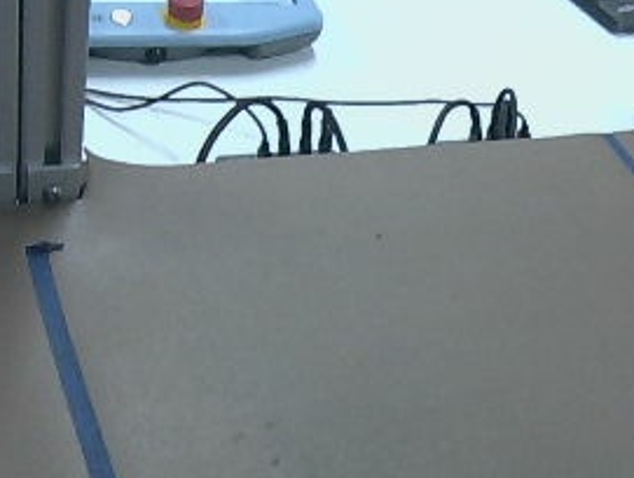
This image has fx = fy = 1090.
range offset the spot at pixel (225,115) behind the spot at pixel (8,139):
32.9 cm
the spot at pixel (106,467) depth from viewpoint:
50.7 cm
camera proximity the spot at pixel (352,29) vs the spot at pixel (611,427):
the spot at pixel (611,427)
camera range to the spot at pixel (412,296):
65.3 cm
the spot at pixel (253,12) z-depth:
108.4 cm
